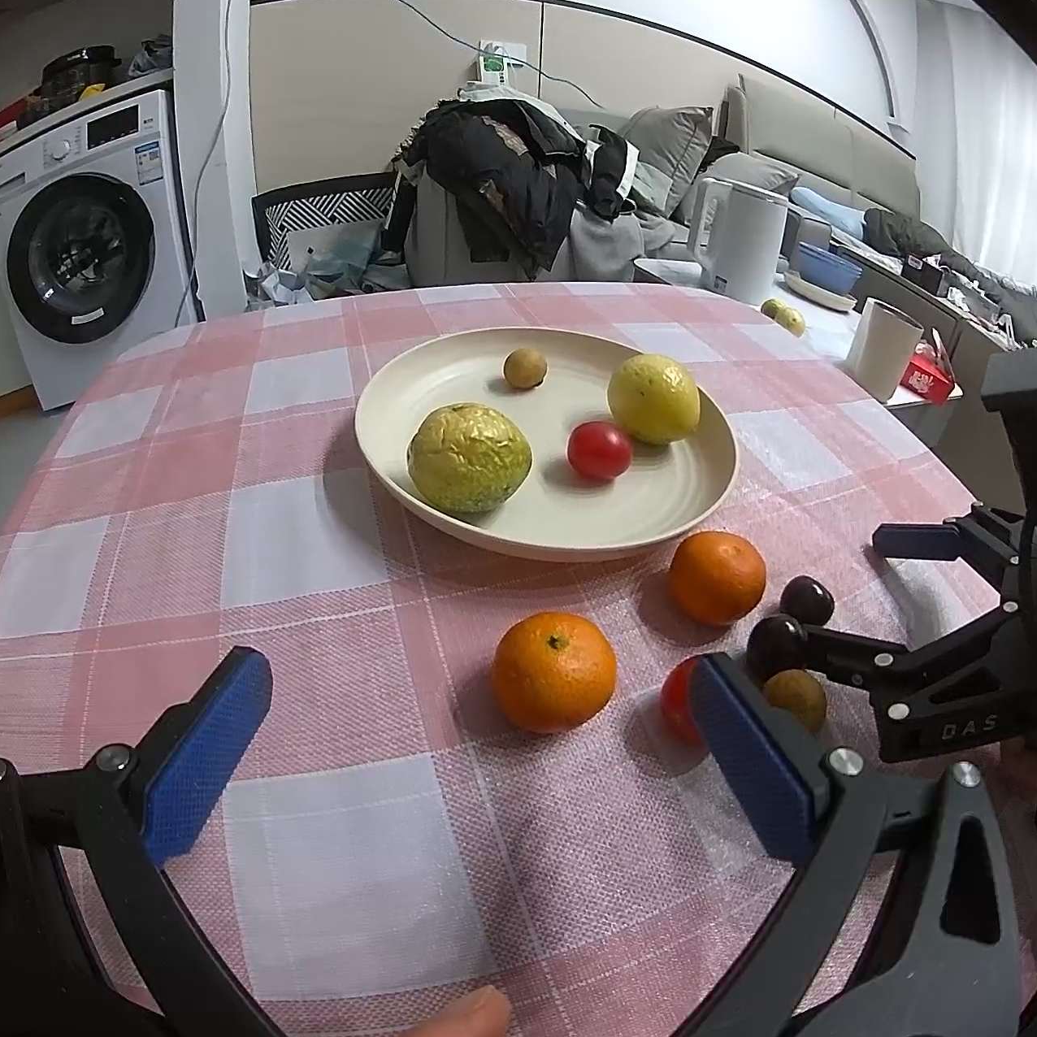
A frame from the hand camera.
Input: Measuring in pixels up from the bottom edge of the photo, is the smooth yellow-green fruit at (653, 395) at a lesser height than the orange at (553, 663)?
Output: no
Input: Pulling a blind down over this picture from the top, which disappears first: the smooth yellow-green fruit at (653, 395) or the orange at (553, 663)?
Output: the smooth yellow-green fruit
